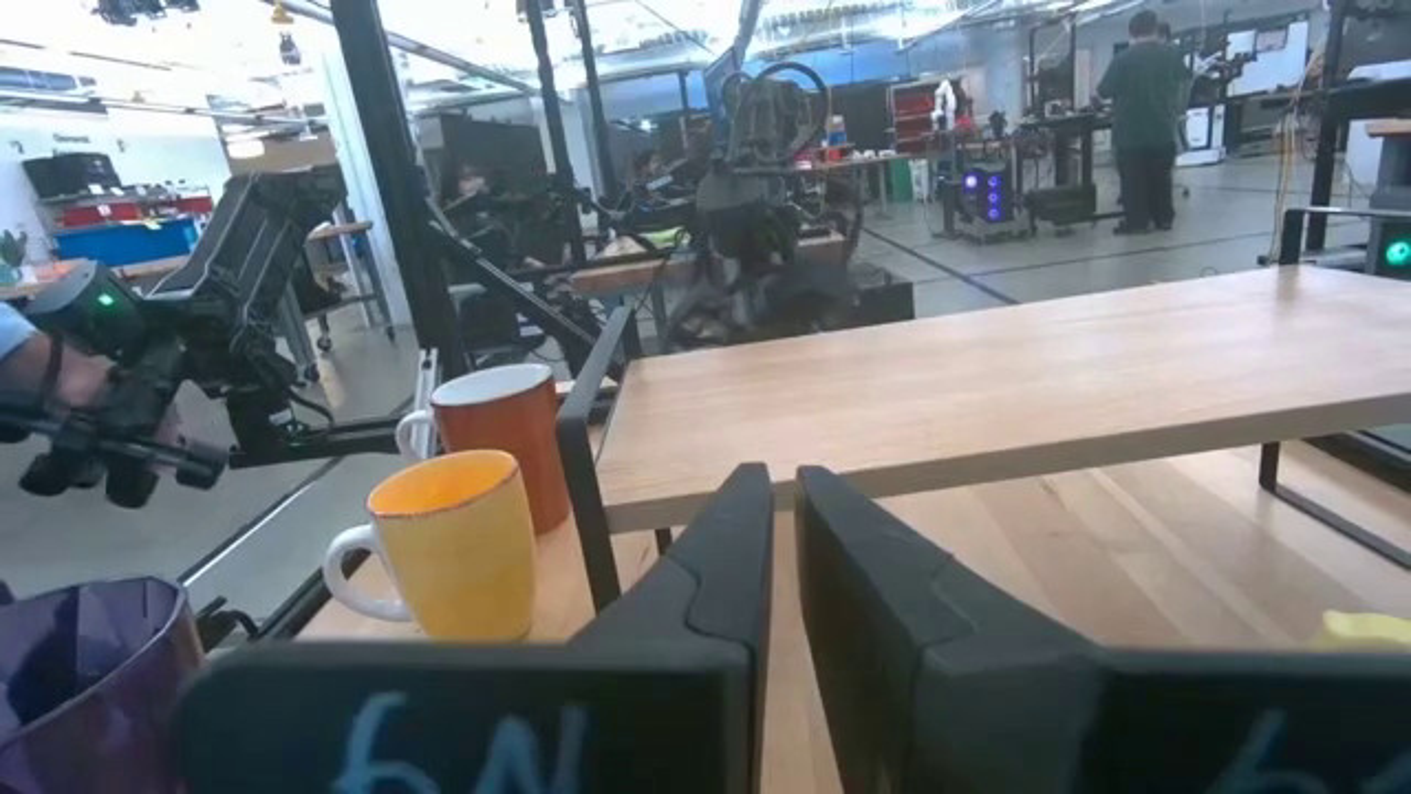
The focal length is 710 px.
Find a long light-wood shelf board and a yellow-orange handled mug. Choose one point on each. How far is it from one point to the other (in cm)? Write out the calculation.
Long light-wood shelf board: pixel (1162, 371), depth ~ 29.4 cm
Yellow-orange handled mug: pixel (448, 532), depth ~ 38.1 cm
Offset across the image ~ 33.8 cm
Depth offset = 38.1 - 29.4 = 8.7 cm
Straight-line distance = sqrt(offset across the image**2 + depth offset**2) = sqrt(33.8**2 + 8.7**2) = 34.9 cm
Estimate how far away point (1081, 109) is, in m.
3.998
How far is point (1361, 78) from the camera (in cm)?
295.6
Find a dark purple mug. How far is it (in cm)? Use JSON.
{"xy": [100, 642], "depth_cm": 22.8}
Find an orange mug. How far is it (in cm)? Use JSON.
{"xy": [492, 411], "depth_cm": 50.9}
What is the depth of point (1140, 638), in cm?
34.8
